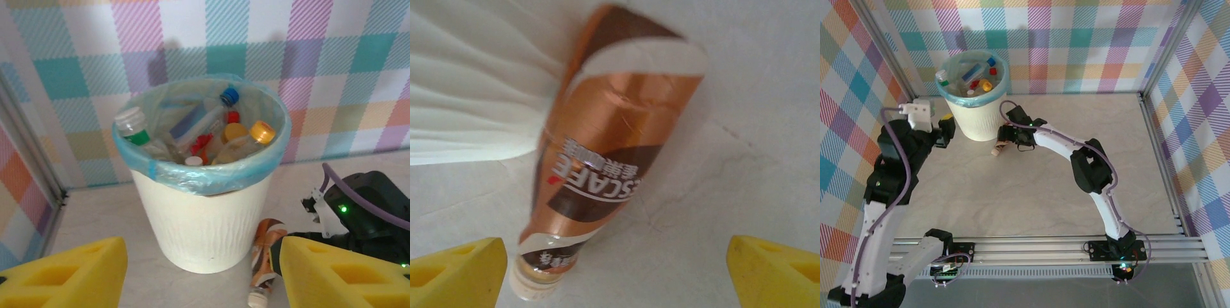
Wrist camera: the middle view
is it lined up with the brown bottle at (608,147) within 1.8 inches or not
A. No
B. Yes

B

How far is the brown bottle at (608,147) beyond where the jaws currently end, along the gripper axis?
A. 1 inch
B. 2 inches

A

